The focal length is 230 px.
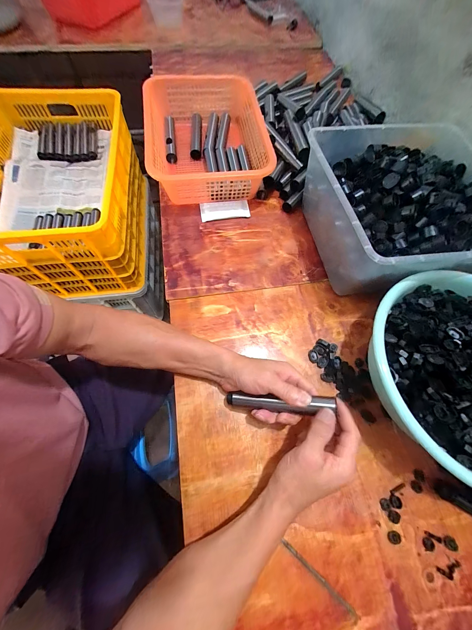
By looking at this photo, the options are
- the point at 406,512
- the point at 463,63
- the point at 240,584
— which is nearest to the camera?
the point at 240,584

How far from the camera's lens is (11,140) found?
2.520 feet

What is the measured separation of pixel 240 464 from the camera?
1.108 ft

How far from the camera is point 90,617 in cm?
33.0

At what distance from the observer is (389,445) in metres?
0.358

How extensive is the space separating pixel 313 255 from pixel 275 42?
2.885 feet

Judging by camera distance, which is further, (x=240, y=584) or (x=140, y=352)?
(x=140, y=352)

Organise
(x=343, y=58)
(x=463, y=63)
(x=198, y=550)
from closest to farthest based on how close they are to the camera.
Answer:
(x=198, y=550), (x=463, y=63), (x=343, y=58)

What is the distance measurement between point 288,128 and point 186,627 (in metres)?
0.838

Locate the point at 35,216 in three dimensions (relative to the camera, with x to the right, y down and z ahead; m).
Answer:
(-0.600, -0.293, 0.689)

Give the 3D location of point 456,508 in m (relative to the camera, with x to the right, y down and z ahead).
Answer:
(0.312, 0.274, 0.327)

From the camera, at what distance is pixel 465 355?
1.062ft

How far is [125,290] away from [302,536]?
794 mm

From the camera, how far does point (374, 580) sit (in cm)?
29.6

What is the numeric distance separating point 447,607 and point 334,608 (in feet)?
0.472

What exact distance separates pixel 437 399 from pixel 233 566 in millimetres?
323

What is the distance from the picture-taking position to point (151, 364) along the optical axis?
35.2 centimetres

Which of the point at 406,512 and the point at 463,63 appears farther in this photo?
the point at 463,63

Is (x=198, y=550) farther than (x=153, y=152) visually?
No

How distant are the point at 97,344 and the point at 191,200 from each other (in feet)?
1.151

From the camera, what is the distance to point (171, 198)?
48.9 cm

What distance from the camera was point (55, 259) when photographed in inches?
24.58

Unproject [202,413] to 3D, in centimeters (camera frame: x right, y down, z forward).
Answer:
(-5.2, 15.5, 36.2)
